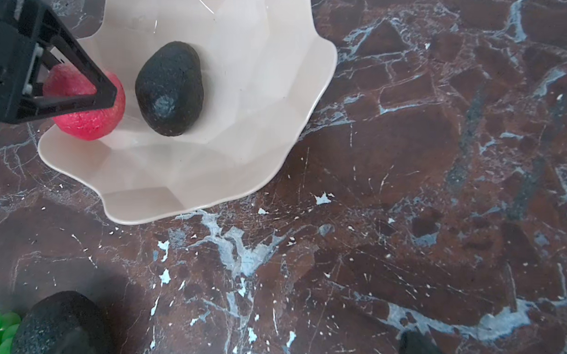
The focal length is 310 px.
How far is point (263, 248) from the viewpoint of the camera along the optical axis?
0.254m

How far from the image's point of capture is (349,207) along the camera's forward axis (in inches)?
10.21

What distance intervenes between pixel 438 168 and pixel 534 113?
0.084 meters

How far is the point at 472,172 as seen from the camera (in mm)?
261

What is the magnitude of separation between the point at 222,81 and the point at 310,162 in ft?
0.390

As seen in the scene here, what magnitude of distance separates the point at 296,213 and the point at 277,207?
0.61 inches

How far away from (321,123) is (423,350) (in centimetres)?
21.5

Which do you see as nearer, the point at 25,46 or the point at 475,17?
the point at 25,46

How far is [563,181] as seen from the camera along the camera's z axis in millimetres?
254

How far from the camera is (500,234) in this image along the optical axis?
0.244m

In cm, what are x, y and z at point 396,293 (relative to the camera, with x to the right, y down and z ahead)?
(7.6, 7.6, 23.7)

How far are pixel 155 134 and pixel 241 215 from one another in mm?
112

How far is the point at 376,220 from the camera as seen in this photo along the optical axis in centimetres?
25.4

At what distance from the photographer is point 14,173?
30.1 centimetres

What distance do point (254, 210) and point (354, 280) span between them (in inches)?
3.57

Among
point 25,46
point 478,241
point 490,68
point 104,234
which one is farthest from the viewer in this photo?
point 490,68

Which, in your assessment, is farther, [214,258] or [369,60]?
[369,60]

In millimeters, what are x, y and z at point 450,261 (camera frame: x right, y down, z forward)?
(114, 55, 241)

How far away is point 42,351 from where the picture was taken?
0.608 feet

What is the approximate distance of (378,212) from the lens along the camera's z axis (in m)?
0.256

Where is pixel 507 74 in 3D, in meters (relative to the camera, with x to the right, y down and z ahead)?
(0.182, -0.081, 0.286)

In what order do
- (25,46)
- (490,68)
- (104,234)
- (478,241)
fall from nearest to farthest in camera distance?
(25,46), (478,241), (104,234), (490,68)

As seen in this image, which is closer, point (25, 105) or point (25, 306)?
point (25, 105)
